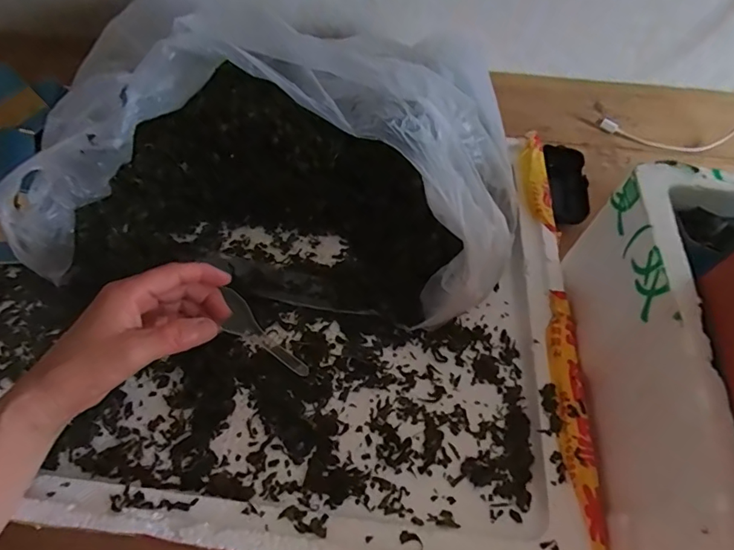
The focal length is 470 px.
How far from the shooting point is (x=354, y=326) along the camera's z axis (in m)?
0.430

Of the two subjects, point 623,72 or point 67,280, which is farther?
point 623,72

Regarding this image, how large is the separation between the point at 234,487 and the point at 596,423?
0.280 metres

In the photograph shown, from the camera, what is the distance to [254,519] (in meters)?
0.319

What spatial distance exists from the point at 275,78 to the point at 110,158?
0.149 metres

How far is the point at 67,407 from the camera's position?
0.950ft

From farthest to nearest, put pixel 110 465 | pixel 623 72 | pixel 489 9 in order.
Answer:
pixel 623 72
pixel 489 9
pixel 110 465

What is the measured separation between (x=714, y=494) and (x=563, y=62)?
60.9 cm

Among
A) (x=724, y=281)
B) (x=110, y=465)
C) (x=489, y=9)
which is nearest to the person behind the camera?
(x=724, y=281)

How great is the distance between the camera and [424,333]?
432mm

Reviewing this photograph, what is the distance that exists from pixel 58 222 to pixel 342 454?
0.308 m

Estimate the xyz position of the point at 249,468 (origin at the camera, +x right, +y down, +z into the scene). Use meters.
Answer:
(-0.092, 0.150, 0.358)

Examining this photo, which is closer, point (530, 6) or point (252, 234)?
point (252, 234)

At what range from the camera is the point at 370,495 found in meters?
0.354

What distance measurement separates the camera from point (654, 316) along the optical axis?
1.029ft

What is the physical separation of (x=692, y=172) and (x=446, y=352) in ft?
0.762

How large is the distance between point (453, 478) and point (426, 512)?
0.110 feet

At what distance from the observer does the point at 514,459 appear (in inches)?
14.78

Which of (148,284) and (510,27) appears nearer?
(148,284)

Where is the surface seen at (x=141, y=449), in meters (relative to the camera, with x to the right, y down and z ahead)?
(-0.176, 0.136, 0.356)

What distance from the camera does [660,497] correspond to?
0.283m

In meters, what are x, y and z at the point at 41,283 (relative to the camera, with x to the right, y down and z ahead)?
(-0.297, 0.007, 0.414)

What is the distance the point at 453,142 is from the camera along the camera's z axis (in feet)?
1.188
